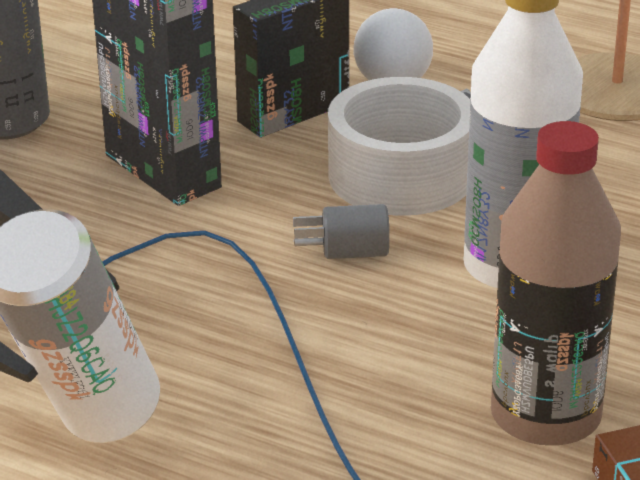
Prompt: Along the viewing direction, how far away is the box near (288, 60)? Roughly is fine.
Response: 1206 millimetres

Prompt: Along the viewing direction, how far away is the ball near (393, 45)? Roughly is fine.
Response: 1241 millimetres

Prompt: Along the viewing direction, how far away is the plug near (346, 231)? Roughly is fine.
Response: 1083 millimetres

Prompt: Along the viewing direction, how far away is the spot at (464, 259)? Roughly is fine.
Response: 1095 millimetres

Prompt: Along the viewing direction, how far away is the spot at (218, 59)? Roughly is fine.
Response: 1318 millimetres

